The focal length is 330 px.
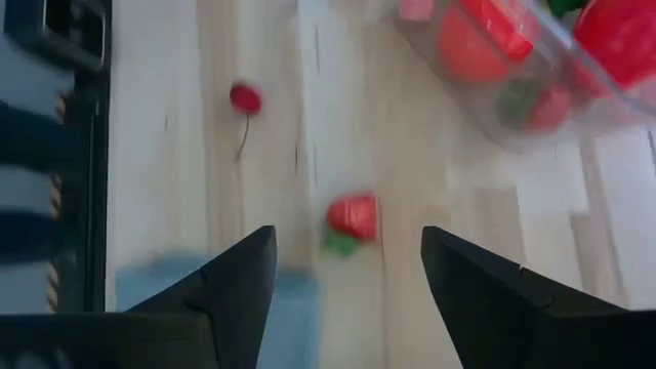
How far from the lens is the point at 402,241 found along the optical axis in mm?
211

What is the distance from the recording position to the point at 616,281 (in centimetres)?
20.1

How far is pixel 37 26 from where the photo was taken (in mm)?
186

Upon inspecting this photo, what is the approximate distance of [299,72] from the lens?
0.749 ft

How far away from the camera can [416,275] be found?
0.208 m

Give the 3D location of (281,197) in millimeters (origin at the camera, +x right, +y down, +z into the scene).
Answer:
(-30, 10, 219)

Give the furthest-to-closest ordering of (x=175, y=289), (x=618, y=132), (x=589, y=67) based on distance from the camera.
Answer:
(x=618, y=132), (x=589, y=67), (x=175, y=289)

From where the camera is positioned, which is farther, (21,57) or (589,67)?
(21,57)

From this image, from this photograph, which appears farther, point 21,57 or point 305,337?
point 21,57

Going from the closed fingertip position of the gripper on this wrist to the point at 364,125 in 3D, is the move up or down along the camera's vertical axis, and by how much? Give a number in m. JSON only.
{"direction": "up", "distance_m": 0.056}

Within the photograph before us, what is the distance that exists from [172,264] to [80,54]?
0.479 feet

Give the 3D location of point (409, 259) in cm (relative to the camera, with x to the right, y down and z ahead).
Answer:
(5.2, 4.9, 21.0)

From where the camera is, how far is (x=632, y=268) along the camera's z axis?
202 mm

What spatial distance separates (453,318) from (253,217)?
15.4cm

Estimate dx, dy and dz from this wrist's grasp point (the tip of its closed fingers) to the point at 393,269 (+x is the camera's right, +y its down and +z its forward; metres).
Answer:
(0.031, 0.036, 0.100)

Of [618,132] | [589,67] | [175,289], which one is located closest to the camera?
[175,289]

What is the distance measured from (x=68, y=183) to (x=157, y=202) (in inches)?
2.56

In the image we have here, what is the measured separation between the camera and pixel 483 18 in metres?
0.180

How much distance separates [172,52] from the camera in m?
0.235

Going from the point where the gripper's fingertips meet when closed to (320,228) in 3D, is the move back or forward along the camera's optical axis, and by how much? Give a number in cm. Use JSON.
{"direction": "forward", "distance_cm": 10.6}

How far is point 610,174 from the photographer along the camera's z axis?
20.9cm

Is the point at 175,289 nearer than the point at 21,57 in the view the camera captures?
Yes

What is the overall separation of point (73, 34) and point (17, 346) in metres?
0.240

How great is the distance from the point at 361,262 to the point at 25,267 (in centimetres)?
22.5

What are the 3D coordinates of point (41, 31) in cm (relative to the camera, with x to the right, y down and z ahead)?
(-16.1, -8.5, 18.7)

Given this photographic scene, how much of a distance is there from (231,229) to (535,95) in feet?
0.657

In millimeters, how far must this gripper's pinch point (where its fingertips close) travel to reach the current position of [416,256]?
114
